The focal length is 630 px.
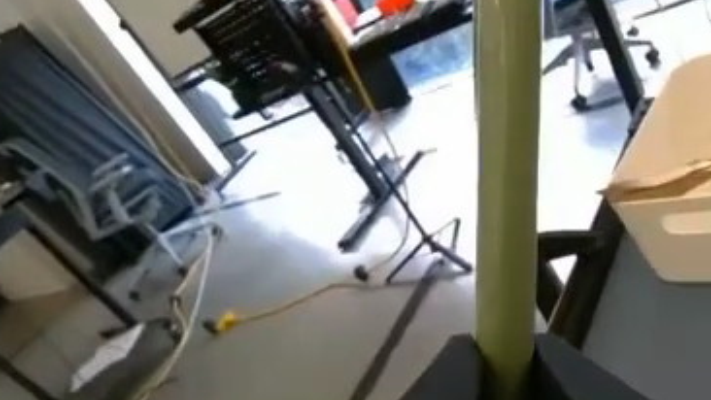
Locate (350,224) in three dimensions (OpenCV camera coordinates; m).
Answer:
(-0.012, 0.117, 2.988)

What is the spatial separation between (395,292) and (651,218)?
192.6cm

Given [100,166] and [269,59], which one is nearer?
[269,59]

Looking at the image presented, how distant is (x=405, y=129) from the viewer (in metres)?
3.552

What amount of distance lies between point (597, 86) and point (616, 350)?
2.515 m

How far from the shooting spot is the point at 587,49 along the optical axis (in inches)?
105.81

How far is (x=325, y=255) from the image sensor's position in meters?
2.882

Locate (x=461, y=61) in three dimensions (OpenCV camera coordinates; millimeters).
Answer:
(606, -778, 3558)

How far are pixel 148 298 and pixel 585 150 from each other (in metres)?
2.547

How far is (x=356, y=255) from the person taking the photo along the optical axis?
2.714 meters

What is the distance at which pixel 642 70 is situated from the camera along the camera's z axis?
227.1 centimetres

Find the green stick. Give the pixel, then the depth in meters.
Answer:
(506, 187), 0.084 meters

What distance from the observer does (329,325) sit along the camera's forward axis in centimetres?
236.9

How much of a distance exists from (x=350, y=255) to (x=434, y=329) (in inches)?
33.04

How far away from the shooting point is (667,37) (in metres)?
2.381

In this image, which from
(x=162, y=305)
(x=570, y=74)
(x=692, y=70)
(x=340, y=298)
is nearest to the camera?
(x=692, y=70)

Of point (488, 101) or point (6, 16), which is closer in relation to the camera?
point (488, 101)

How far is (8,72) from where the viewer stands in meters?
3.896
